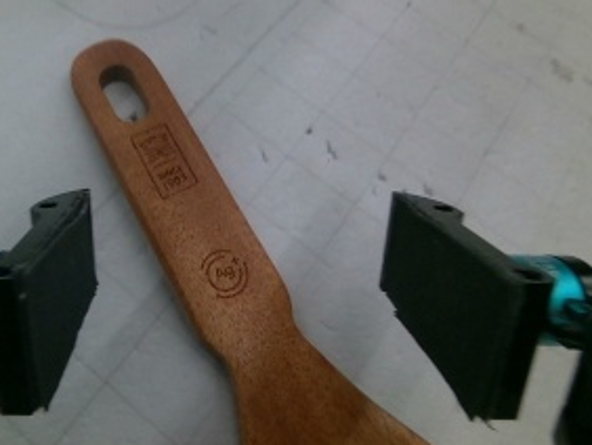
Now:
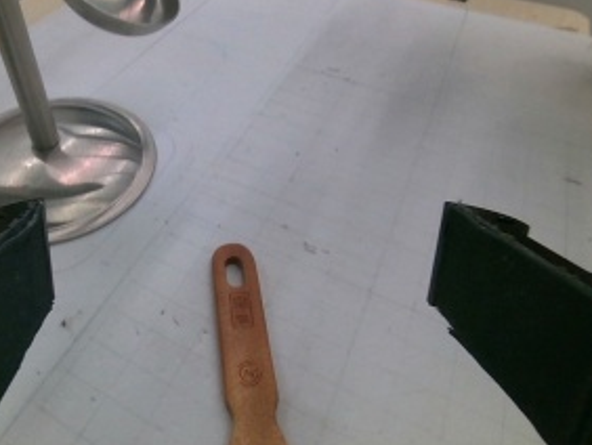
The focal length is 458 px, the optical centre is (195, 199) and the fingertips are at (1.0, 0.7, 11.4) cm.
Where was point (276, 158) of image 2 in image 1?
out of view
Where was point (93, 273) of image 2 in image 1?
[189, 43]
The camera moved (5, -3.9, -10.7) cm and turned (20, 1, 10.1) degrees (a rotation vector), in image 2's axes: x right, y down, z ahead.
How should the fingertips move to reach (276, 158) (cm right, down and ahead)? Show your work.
Same point in image 1: out of view, so can't triangulate
Depth by eye: about 32.7 cm
Right of the camera = (x - centre x) * depth / focal length = (276 - 195) * 32.7 / 458 = 5.8 cm
Down from the camera = (y - centre y) * depth / focal length = (158 - 199) * 32.7 / 458 = -2.9 cm
Offset = (right, down, depth) - fingertips = (5.8, -2.9, 32.7) - (1.0, 0.7, 11.4) = (4.8, -3.6, 21.3) cm
Between the fingers? no
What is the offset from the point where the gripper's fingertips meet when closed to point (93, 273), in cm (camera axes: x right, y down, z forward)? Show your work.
Same point in image 1: (189, 43)
Lens distortion: small
With the camera's turn undone = (189, 43) rotated by (-20, -1, -10.1) degrees = (169, 212)
Disparity in x = 169 - 93 = 76 px
Pixels from centre = 169 - 195 = -26 px
Depth = (focal length * move right - pixels from centre * move ahead) / disparity = (458 * 5 - (-26) * (-10.7)) / 76 = (2290 - 278.2) / 76 = 2011.8 / 76 = 26.5 cm
Right of the camera = (x - centre x) * depth / focal length = (93 - 195) * 26.5 / 458 = -5.9 cm
Down from the camera = (y - centre y) * depth / focal length = (273 - 199) * 26.5 / 458 = 4.3 cm
Offset = (right, down, depth) - fingertips = (-5.9, 4.3, 26.5) - (1.0, 0.7, 11.4) = (-6.9, 3.6, 15.1) cm
Between the fingers? no
